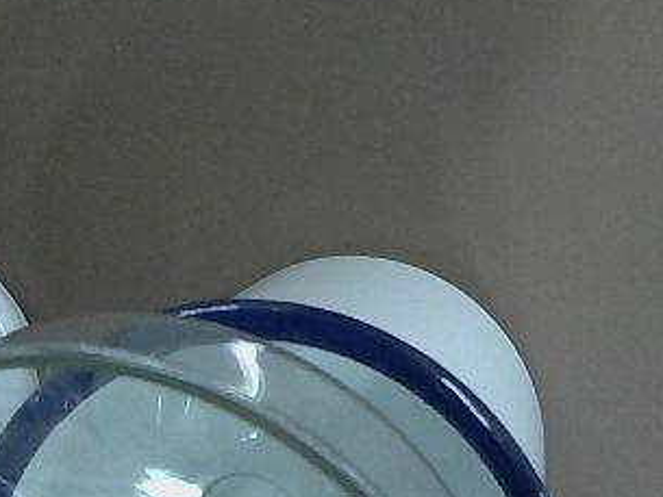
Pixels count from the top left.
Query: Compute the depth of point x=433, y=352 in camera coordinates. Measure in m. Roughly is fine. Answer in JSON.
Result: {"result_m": 0.24}
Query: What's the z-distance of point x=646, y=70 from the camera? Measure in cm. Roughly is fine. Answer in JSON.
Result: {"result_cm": 25}
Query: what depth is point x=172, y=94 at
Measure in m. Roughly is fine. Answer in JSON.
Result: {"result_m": 0.28}
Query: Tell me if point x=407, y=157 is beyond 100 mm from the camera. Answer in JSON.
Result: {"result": true}
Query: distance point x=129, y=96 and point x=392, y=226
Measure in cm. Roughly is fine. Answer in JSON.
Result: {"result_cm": 8}
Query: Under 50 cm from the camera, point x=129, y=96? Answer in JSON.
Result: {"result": true}
